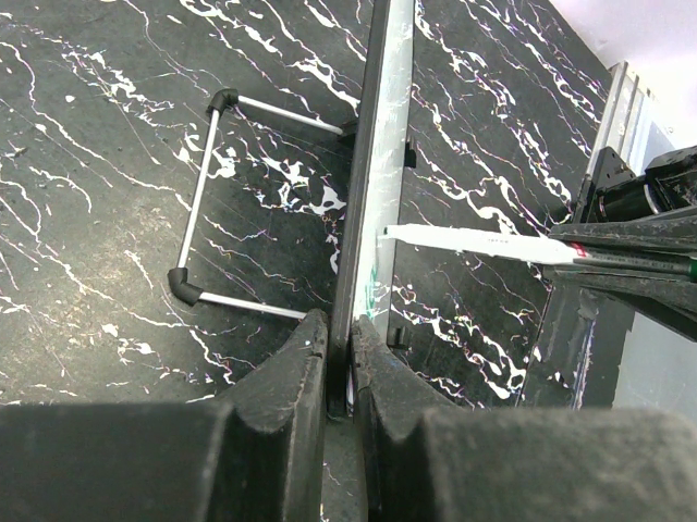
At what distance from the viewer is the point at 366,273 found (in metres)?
0.144

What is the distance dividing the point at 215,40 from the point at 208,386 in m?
0.252

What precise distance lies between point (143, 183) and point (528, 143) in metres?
0.412

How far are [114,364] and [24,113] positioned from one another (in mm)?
157

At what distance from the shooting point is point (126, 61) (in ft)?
1.029

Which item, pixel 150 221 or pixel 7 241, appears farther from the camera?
pixel 150 221

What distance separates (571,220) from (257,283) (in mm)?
384

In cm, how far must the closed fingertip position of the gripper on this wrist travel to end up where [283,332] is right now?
17.8

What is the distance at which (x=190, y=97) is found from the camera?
0.330m

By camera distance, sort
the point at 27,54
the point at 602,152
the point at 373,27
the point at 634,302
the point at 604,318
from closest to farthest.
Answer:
the point at 373,27, the point at 634,302, the point at 27,54, the point at 604,318, the point at 602,152

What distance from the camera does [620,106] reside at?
0.665 metres

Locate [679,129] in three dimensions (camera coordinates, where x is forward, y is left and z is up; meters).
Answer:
(0.731, -0.516, 0.205)

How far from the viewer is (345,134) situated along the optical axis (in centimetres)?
38.7

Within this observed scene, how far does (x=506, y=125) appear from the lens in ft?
1.687

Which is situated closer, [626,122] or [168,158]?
[168,158]

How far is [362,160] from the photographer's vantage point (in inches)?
5.70

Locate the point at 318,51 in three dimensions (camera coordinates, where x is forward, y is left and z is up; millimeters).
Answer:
(403, 26, 180)

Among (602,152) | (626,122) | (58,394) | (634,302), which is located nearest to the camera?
(634,302)

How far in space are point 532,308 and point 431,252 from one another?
129 millimetres

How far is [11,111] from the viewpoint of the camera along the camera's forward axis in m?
0.270

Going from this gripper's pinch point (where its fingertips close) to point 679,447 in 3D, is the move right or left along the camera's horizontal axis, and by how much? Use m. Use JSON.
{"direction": "right", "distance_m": 0.026}

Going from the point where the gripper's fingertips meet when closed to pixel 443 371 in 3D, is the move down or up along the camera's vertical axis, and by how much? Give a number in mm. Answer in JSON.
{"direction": "down", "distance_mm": 71}

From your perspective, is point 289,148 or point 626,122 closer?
point 289,148

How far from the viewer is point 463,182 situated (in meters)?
0.454

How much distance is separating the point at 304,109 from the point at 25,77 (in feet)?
0.616

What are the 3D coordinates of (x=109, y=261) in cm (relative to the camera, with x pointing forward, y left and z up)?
(27.6, 14.1, 0.0)

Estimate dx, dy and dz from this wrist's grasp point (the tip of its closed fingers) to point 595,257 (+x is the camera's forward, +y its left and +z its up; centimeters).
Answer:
(3.7, -10.1, 2.1)
